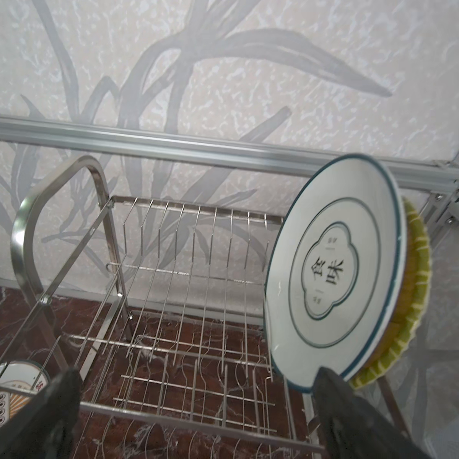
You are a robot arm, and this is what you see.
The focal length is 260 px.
Operator: If the gripper moves 10 cm in the direction it points, is it still short of the yellow woven-look plate at 413,297, or not?
Robot: No
Operator: how much do we shift the wrist sideways to center the fingers on the yellow woven-look plate at 413,297
Robot: Right 14.2 cm
